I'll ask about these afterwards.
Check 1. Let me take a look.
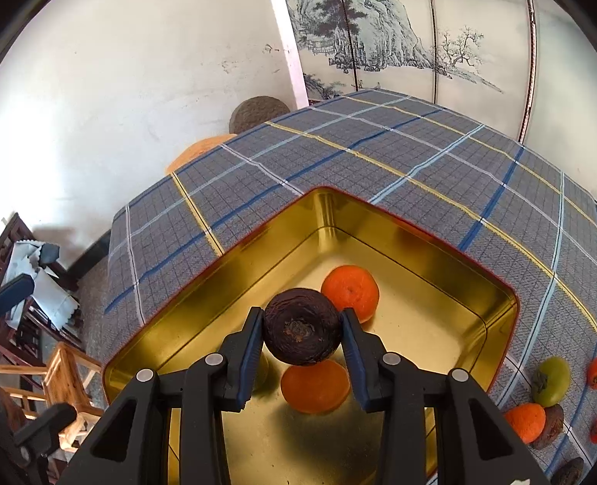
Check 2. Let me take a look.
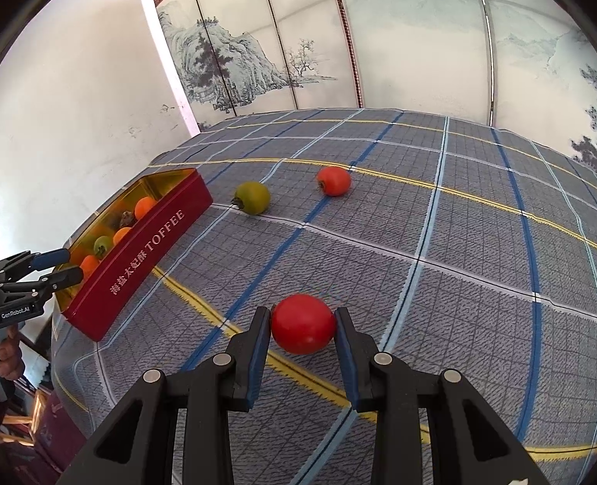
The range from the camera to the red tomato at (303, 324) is 10 cm.
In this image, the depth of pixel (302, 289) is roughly 17 cm.
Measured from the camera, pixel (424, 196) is 21 cm away.
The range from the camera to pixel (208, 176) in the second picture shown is 37 cm.
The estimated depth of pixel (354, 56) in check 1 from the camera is 99 cm.
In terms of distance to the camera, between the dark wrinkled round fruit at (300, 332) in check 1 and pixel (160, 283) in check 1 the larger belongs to pixel (160, 283) in check 1.
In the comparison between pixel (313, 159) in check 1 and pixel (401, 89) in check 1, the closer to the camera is pixel (313, 159) in check 1.
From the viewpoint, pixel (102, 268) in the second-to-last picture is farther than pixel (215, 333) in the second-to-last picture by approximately 110 cm.
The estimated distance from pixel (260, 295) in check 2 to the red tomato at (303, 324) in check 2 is 7 cm.
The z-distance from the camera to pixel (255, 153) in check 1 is 36 cm.
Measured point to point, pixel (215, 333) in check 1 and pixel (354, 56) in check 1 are 142 cm apart.
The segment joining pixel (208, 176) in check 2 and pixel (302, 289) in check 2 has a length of 29 cm.
